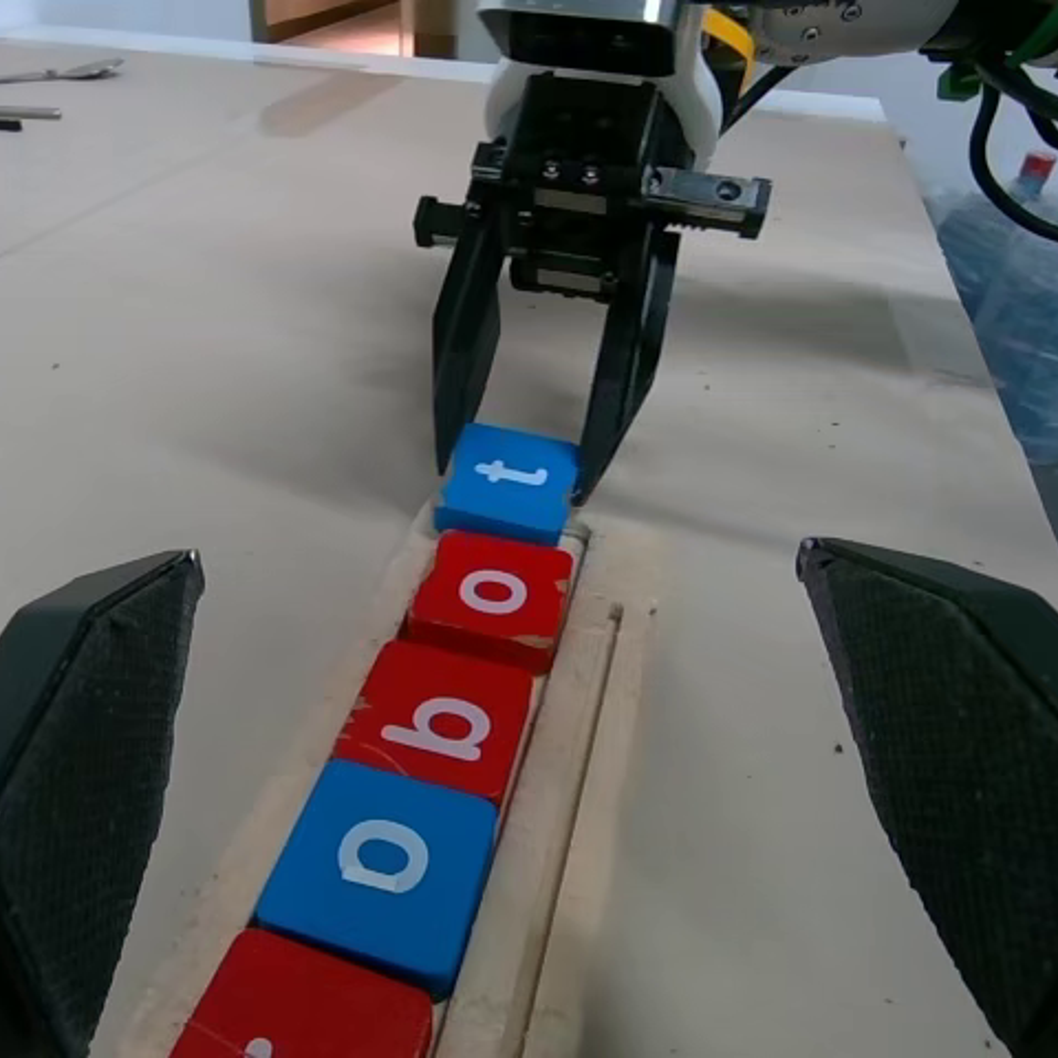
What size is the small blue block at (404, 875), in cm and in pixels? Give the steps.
Actual span ≈ 3.1 cm
Opposite edges: (294, 829), (477, 906)
Span in pixels = √((477 - 294)² + (906 - 829)²) = 199 px
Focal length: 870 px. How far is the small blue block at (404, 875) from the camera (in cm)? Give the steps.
Depth = focal length × actual span / span in pixels = 870 × 3.1 / 199 = 13.6 cm
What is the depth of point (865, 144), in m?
0.574
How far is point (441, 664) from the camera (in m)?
0.169
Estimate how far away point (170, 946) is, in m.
0.132
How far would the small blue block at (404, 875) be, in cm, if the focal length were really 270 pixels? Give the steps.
Depth = focal length × actual span / span in pixels = 270 × 3.1 / 199 = 4.2 cm
